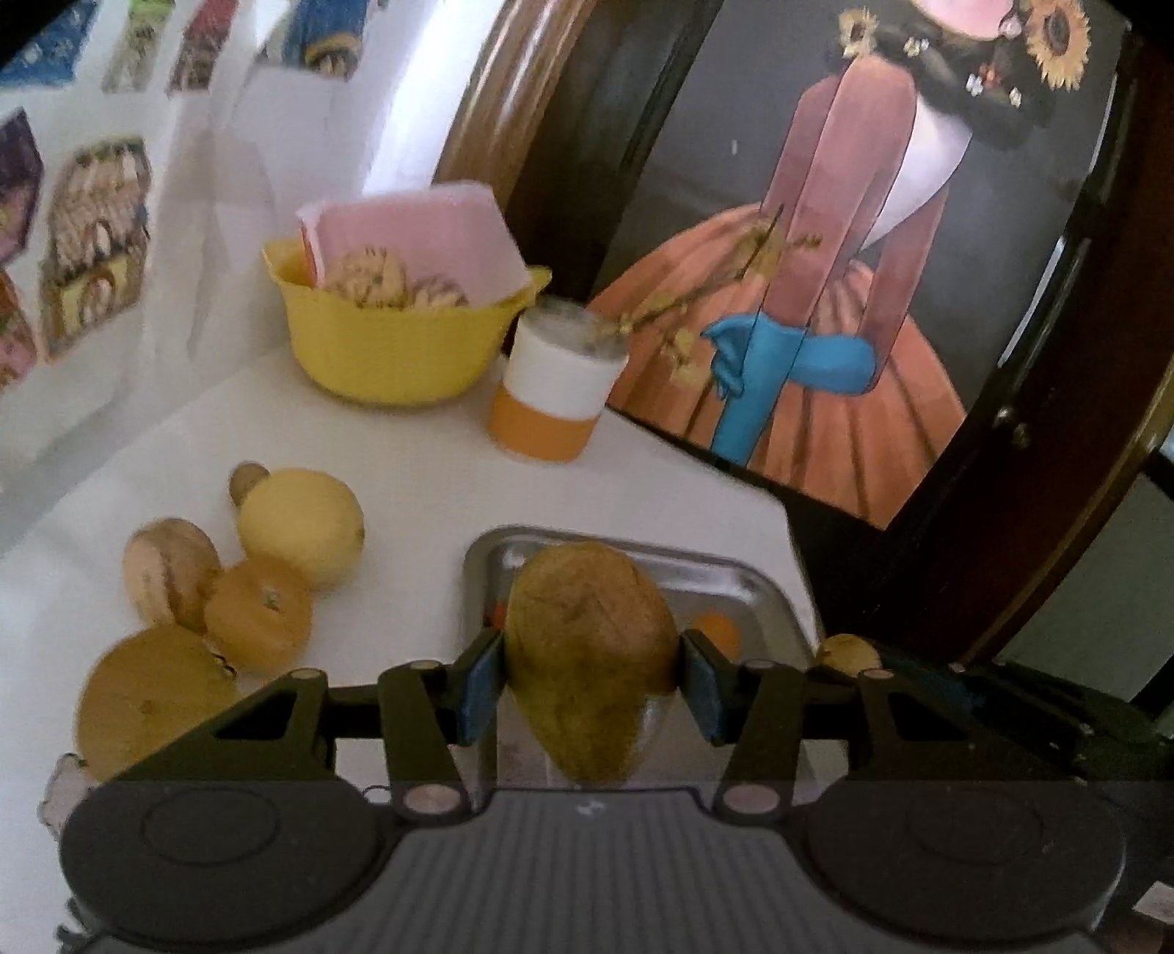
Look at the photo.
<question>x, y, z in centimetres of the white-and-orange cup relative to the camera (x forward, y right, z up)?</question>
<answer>36.0, -2.6, 8.6</answer>
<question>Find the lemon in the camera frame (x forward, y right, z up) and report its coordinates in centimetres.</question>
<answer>20.7, -12.2, -0.7</answer>
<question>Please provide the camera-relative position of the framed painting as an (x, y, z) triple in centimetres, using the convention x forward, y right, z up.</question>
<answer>62.7, 33.9, 28.6</answer>
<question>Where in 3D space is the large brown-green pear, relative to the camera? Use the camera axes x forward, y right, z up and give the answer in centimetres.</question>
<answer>12.1, 0.0, -3.3</answer>
